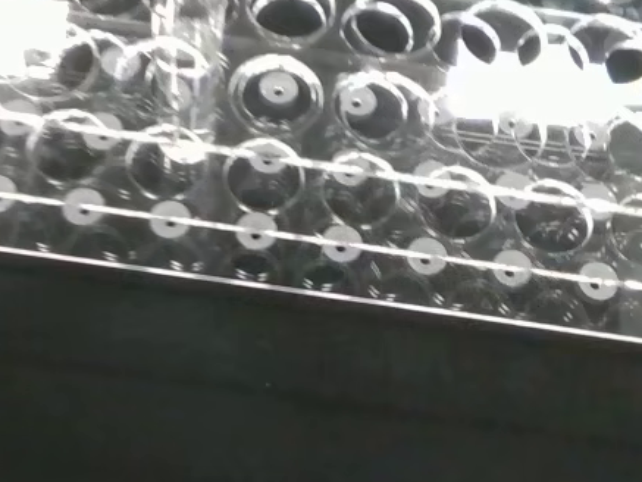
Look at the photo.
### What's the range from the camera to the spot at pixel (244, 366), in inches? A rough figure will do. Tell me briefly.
9in, roughly.

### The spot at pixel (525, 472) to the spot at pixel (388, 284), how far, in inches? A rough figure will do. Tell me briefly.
Best guess: 2in.

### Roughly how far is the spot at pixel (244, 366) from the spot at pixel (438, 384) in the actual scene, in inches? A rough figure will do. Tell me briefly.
Roughly 2in.

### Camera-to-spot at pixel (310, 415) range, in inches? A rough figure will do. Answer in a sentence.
It's 9in away.

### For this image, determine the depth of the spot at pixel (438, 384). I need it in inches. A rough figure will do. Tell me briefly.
Depth: 9in.

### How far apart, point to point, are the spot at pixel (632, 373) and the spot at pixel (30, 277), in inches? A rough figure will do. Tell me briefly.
6in or so.

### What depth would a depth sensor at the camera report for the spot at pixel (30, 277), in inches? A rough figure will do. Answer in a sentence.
I'd estimate 9in.

